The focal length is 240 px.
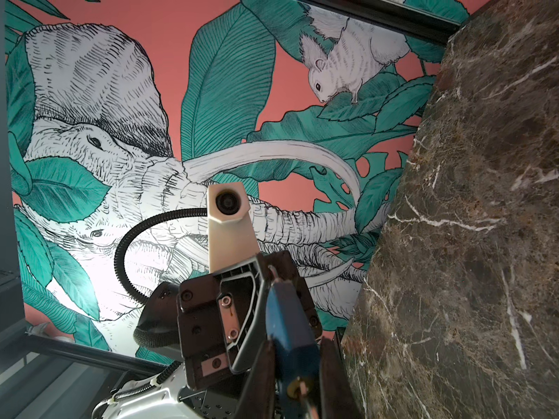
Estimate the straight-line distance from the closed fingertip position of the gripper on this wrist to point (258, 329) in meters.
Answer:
0.043

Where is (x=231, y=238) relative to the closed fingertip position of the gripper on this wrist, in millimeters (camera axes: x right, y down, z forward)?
(-47, -29, 118)

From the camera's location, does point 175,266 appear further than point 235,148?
Yes

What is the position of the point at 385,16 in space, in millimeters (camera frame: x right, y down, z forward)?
(220, -371, 484)

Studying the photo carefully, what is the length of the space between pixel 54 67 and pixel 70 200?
28.8cm

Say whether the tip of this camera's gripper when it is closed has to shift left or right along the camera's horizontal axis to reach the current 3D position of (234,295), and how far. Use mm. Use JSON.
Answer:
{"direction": "left", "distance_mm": 36}

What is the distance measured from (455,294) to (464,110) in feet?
0.864

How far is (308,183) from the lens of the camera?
0.590m

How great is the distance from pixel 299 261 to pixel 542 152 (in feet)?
1.655

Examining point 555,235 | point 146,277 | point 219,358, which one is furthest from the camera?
point 146,277

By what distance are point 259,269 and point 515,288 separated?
10.21 inches

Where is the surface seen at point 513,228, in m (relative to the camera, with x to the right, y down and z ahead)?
(0.243, 0.019, 0.228)

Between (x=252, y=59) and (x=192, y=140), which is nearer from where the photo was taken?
(x=252, y=59)

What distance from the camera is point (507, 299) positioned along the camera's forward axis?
216 millimetres

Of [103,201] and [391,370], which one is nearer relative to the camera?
[391,370]

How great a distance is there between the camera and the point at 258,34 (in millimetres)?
532

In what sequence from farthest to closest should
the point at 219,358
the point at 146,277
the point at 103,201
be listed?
the point at 146,277
the point at 103,201
the point at 219,358

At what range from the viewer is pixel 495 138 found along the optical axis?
0.280 meters

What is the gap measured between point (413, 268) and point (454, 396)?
17.3 centimetres

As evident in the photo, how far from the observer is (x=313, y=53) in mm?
531

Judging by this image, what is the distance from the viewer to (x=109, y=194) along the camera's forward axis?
632mm

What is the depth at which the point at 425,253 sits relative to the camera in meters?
0.361

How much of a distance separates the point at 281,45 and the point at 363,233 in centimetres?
46.0

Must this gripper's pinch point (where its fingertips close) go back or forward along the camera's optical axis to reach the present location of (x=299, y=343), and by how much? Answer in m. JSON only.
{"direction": "back", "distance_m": 0.018}

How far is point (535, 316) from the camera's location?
18.9 cm

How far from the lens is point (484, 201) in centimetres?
27.2

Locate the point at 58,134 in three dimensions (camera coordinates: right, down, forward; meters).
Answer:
(-0.529, -0.169, 0.607)
